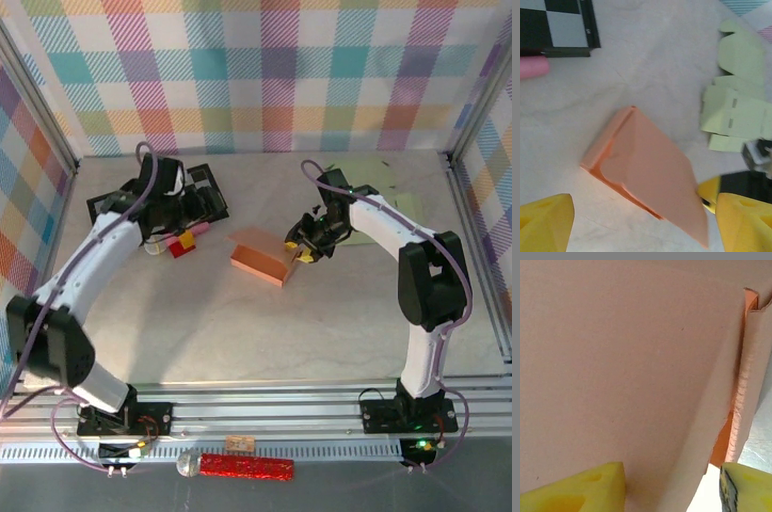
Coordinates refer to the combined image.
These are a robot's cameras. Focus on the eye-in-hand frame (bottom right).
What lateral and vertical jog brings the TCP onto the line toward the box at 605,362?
0.024 meters left and 0.029 meters up

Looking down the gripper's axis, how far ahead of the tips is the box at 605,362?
0.027 meters

